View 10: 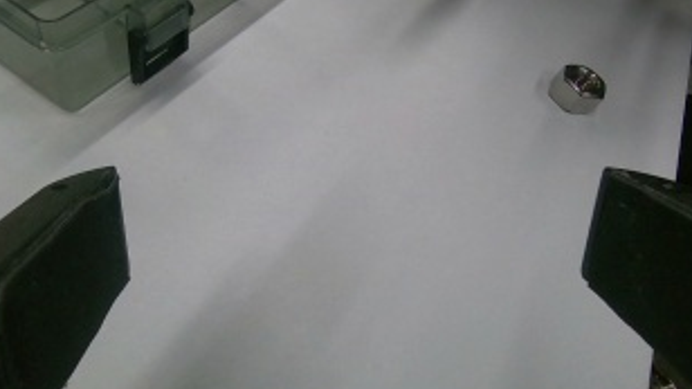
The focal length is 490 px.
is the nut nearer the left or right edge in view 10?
Right.
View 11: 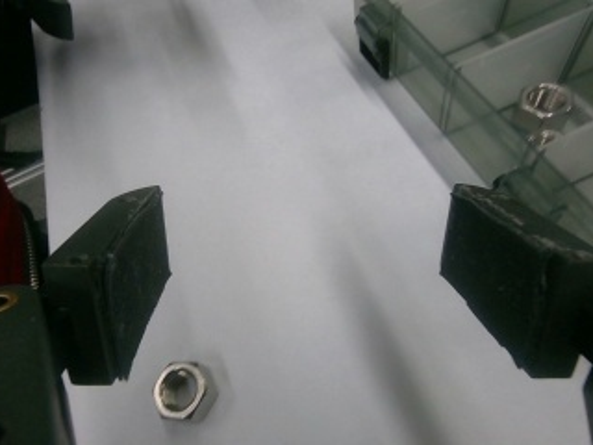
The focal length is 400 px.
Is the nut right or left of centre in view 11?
Left.
